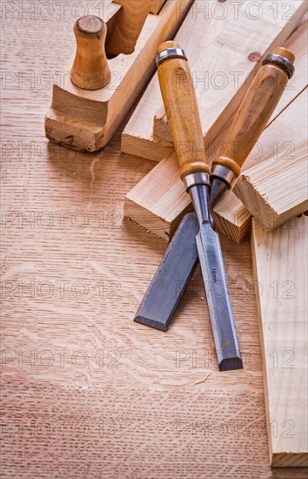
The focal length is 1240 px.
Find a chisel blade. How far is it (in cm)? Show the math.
Location: (218, 298)
Edges: (204, 223), (231, 369)
Apparent span = √((231 - 204)² + (369 - 223)²) = 148 px
Actual span ≈ 11.3 cm
Depth = focal length × actual span / apparent span = 1240 × 11.3 / 148 = 94.7 cm
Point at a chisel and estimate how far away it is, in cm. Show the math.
Location: (221, 178)
Edges: (153, 327), (276, 50)
Apparent span = √((276 - 153)² + (327 - 50)²) = 303 px
Actual span ≈ 24.3 cm
Depth = focal length × actual span / apparent span = 1240 × 24.3 / 303 = 99.4 cm
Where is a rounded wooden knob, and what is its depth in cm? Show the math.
Location: (90, 54)
Edges: (90, 15), (90, 89)
Apparent span = 89 - 15 = 74 px
Actual span ≈ 6.1 cm
Depth = focal length × actual span / apparent span = 1240 × 6.1 / 74 = 102.2 cm
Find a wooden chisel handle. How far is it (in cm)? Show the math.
Location: (181, 108)
Edges: (167, 42), (195, 172)
Apparent span = √((195 - 167)² + (172 - 42)²) = 133 px
Actual span ≈ 10.7 cm
Depth = focal length × actual span / apparent span = 1240 × 10.7 / 133 = 99.8 cm
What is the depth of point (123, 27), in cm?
109.1
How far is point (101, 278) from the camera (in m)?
0.980
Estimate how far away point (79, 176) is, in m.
1.047
